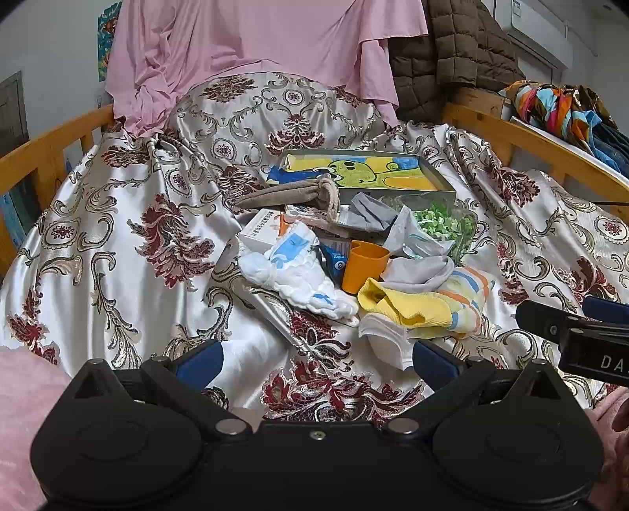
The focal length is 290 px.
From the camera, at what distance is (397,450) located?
5.2 centimetres

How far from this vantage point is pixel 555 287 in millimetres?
330

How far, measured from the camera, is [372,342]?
241 millimetres

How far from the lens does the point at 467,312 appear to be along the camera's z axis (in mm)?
259

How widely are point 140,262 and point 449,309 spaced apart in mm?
318

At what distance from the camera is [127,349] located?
0.708ft

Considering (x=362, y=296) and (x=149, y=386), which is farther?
(x=362, y=296)

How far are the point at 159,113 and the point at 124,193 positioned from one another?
0.597 m

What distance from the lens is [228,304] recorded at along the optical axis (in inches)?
10.98

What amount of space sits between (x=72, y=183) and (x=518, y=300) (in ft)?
2.503

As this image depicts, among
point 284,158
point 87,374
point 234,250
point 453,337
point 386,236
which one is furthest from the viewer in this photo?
point 284,158

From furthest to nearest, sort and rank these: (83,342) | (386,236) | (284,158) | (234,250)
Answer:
(284,158) → (386,236) → (234,250) → (83,342)

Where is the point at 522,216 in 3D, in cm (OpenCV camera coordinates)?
(38.0, -10.2, 44.5)

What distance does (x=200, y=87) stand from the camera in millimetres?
749

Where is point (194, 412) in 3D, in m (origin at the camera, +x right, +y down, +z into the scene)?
(-0.031, 0.035, 0.063)

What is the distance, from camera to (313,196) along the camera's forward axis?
39.4 cm

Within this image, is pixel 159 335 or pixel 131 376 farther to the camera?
pixel 159 335

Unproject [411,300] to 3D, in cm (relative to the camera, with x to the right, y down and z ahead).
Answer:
(8.4, 2.6, 25.6)

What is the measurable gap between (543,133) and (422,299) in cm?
67.2

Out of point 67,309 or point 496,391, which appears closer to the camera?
point 496,391

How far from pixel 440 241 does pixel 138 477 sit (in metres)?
0.380

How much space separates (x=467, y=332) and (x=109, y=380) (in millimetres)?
289

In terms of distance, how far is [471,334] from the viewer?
0.899ft
